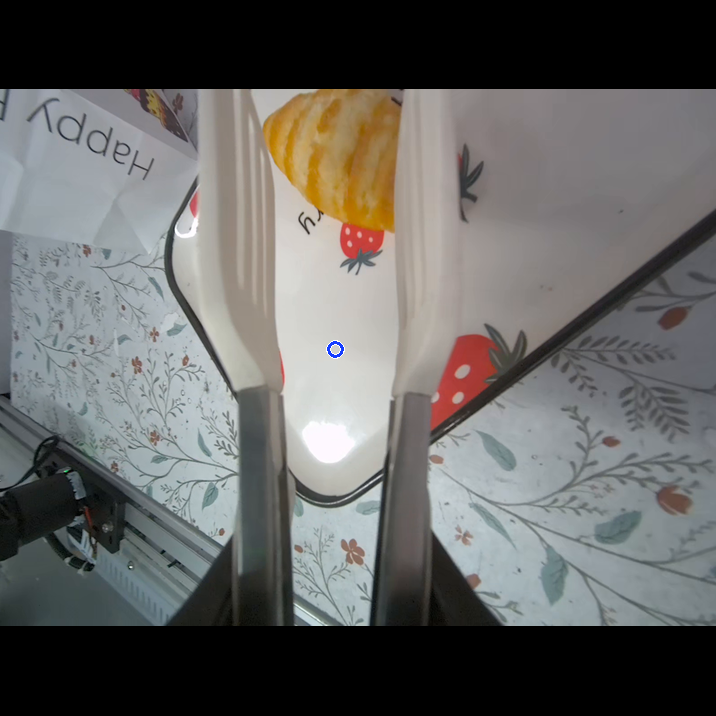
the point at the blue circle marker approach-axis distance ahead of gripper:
5.1 inches
